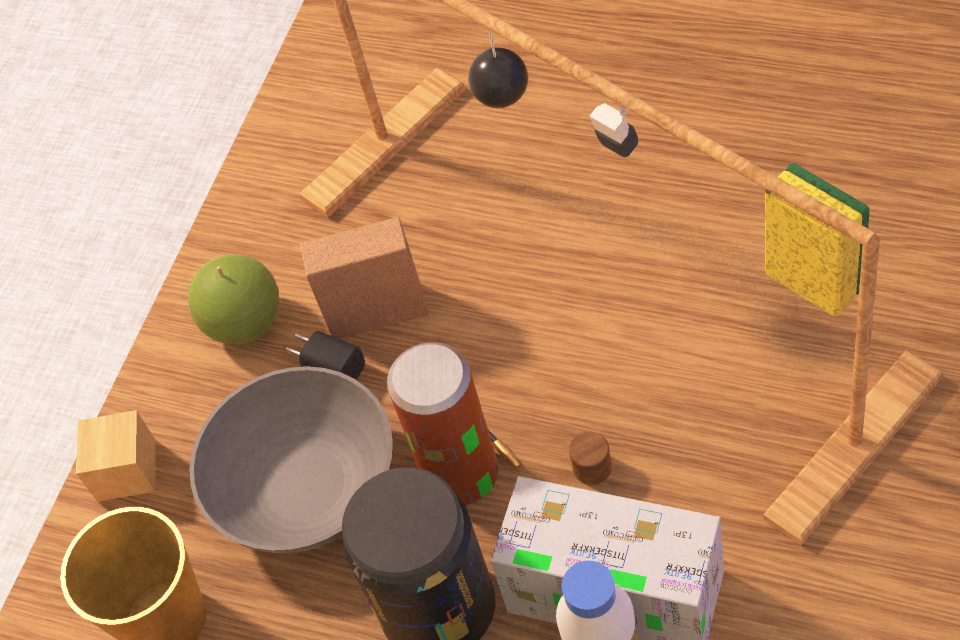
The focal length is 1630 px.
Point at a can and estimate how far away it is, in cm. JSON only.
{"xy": [444, 418], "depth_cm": 102.0}
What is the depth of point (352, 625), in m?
1.084
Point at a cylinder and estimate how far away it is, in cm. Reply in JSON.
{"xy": [590, 458], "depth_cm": 109.5}
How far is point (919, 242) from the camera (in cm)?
118.2
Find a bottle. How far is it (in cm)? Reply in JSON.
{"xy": [594, 605], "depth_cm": 91.8}
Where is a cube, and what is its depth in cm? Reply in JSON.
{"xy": [116, 456], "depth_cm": 113.4}
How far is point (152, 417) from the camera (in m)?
1.199
